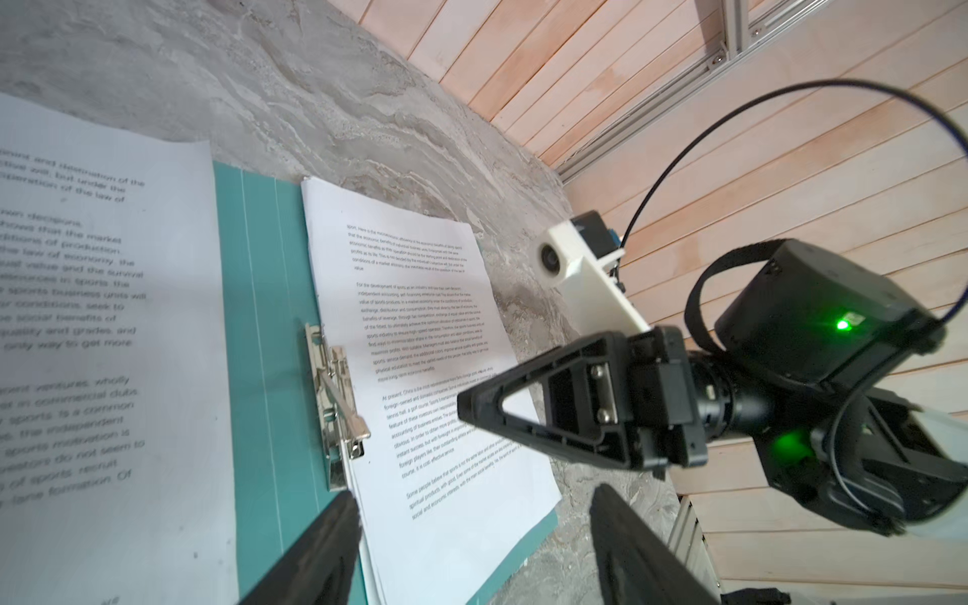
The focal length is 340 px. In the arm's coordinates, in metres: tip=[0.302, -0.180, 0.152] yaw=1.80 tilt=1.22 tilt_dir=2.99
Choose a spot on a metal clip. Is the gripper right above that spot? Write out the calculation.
Metal clip: pixel (344, 429)
Going straight down, the gripper lands at: (279, 532)
Error right in the image: about 0.021 m
Error up in the image: about 0.052 m
Image right, in the arm's axes = (cos(yaw), sin(yaw)) = (cos(1.80), sin(1.80)) = (-0.227, 0.974)
Image up, in the arm's axes = (-sin(yaw), cos(yaw)) = (-0.974, -0.227)
Move = error right * image right + error up * image up = 0.021 * (-0.227, 0.974) + 0.052 * (-0.974, -0.227) = (-0.055, 0.009) m
New position = tip + move = (0.302, -0.180) + (-0.055, 0.009) = (0.247, -0.171) m
Length of the move = sqrt((-0.055)^2 + 0.009^2) = 0.056 m
Lined up (within 0.02 m)? 0.056 >= 0.02, so no
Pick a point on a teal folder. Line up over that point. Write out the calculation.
Teal folder: pixel (284, 494)
Going straight down, the gripper lands at: (279, 532)
Error right in the image: about -0.003 m
Error up in the image: about 0.016 m
Image right, in the arm's axes = (cos(yaw), sin(yaw)) = (cos(1.80), sin(1.80)) = (-0.227, 0.974)
Image up, in the arm's axes = (-sin(yaw), cos(yaw)) = (-0.974, -0.227)
Move = error right * image right + error up * image up = -0.003 * (-0.227, 0.974) + 0.016 * (-0.974, -0.227) = (-0.015, -0.007) m
New position = tip + move = (0.302, -0.180) + (-0.015, -0.007) = (0.287, -0.187) m
Length of the move = sqrt((-0.015)^2 + (-0.007)^2) = 0.017 m
Lined up already (within 0.02 m)? 0.017 < 0.02, so yes
